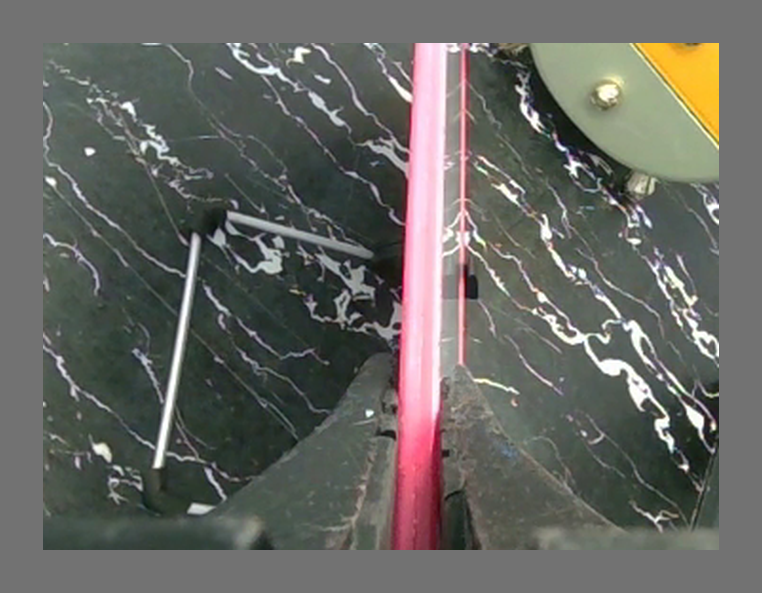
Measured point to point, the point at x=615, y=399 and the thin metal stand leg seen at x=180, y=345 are 30.1 cm apart.
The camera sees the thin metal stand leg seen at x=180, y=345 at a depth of 38.6 cm.
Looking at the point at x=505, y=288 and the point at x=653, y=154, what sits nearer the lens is the point at x=505, y=288.
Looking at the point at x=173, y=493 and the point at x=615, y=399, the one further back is the point at x=615, y=399.
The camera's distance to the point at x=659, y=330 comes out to 60.6 cm.
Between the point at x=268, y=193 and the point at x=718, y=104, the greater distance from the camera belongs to the point at x=718, y=104.
